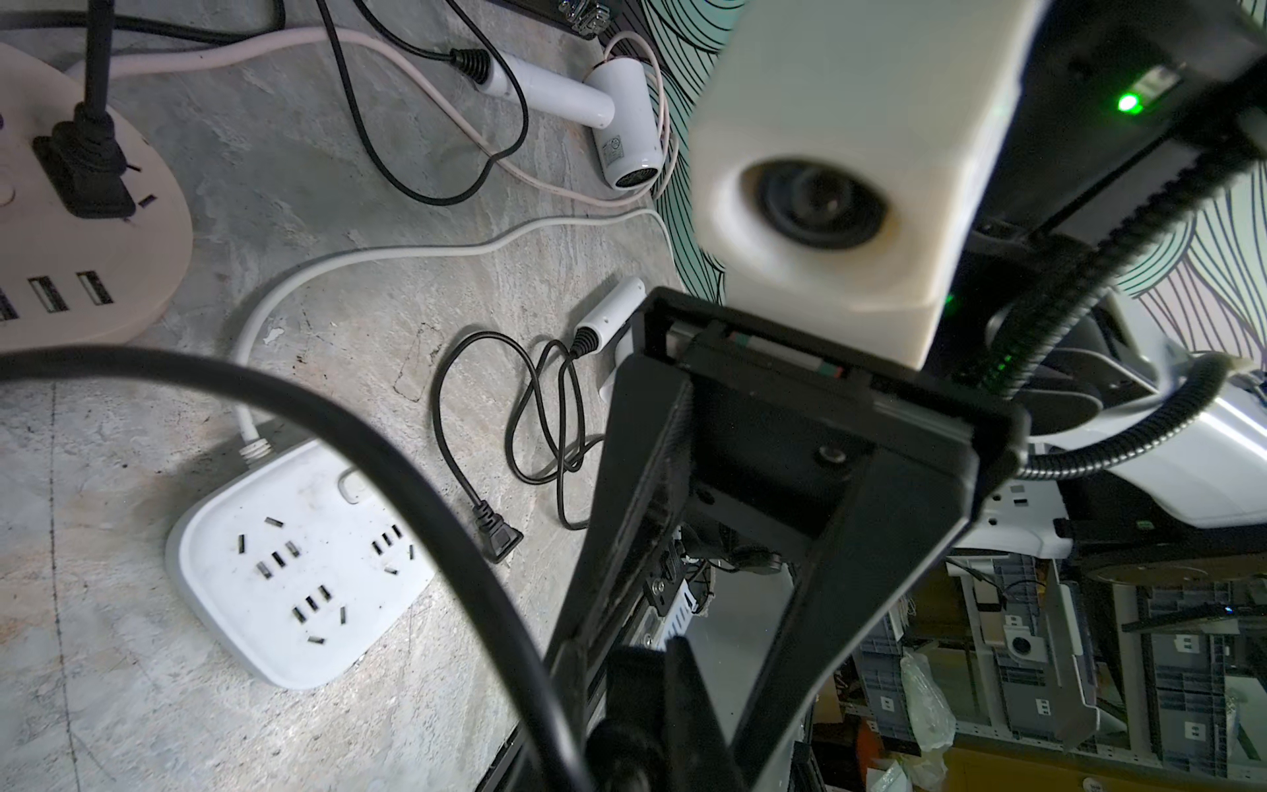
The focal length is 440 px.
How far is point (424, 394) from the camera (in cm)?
30.6
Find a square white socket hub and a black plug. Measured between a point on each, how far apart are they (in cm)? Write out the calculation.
Square white socket hub: pixel (301, 567), depth ≈ 20.7 cm
Black plug: pixel (499, 537), depth ≈ 31.3 cm
Difference in the image plane ≈ 6.5 cm
Depth difference = 31.3 - 20.7 = 10.6 cm
Total distance = sqrt(difference in the image plane^2 + depth difference^2) = sqrt(6.5^2 + 10.6^2) = 12.4 cm
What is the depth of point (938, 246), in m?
0.060
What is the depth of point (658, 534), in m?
0.134
